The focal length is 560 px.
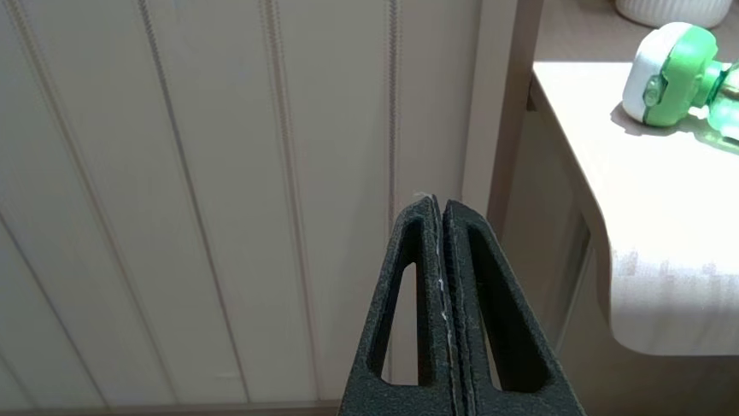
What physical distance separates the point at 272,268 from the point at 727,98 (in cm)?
57.4

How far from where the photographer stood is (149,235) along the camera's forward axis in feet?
2.358

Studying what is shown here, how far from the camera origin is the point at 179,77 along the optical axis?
59.4 cm

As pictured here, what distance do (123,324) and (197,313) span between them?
0.114 meters

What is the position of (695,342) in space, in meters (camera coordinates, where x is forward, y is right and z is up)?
(0.266, 0.161, -0.066)

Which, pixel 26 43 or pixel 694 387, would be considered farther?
pixel 694 387

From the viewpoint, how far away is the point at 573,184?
30.0 cm

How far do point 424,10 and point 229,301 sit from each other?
47.2 centimetres

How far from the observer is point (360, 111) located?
61.6cm

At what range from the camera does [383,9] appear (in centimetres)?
55.2

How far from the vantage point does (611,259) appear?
0.831 feet

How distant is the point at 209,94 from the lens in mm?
604

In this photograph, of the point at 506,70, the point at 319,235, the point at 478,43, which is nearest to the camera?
the point at 506,70

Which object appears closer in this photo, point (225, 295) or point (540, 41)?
point (540, 41)

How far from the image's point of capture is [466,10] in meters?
0.553

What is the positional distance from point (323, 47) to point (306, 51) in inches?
0.71

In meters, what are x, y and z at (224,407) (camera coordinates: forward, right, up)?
(0.943, -0.245, -0.340)

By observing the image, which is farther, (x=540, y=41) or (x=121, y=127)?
(x=121, y=127)

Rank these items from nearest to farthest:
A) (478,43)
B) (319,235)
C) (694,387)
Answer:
(478,43), (319,235), (694,387)

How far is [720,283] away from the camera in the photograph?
25.0 centimetres

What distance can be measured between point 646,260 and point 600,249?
0.068 feet

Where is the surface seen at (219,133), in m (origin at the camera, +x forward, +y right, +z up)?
(0.632, -0.164, 0.081)

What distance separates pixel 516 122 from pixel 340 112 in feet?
0.831
